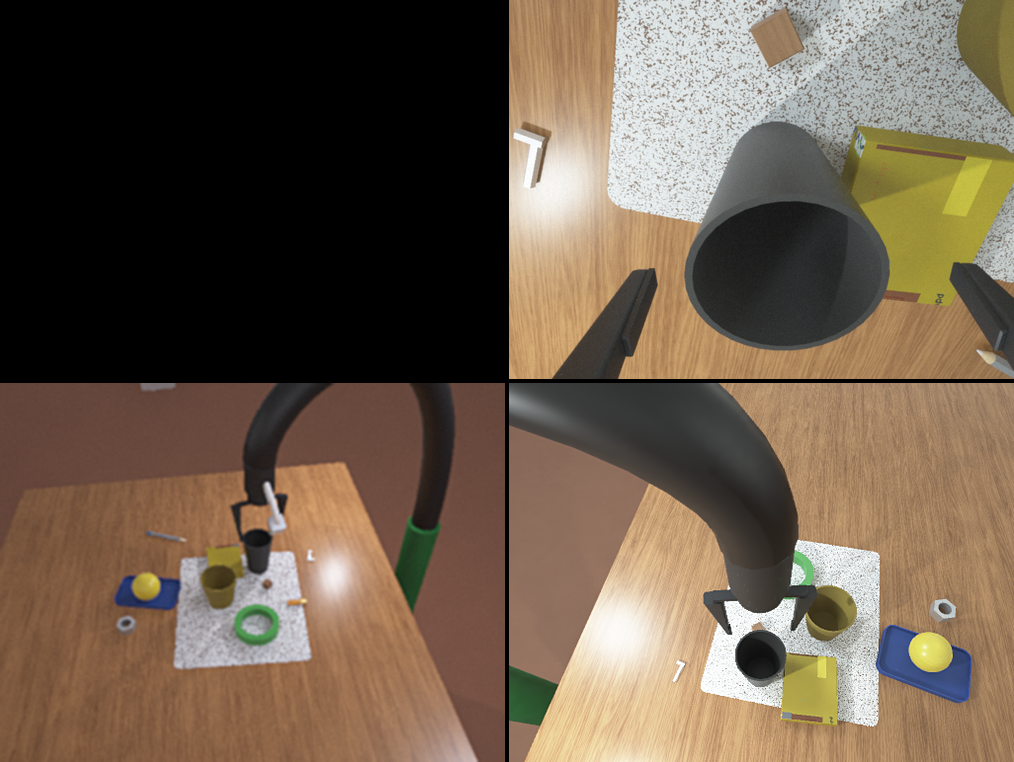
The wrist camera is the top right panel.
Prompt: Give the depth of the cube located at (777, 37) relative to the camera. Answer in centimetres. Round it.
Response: Approx. 19 centimetres.

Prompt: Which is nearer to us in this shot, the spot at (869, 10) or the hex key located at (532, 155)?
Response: The spot at (869, 10).

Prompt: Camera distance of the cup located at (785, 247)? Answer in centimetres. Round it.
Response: Approx. 22 centimetres.

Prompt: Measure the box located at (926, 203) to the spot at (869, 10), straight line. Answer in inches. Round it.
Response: Approx. 4 inches.

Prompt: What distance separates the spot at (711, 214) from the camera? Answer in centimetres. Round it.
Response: Approx. 15 centimetres.

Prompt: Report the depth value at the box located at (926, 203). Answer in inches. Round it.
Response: Approx. 9 inches.

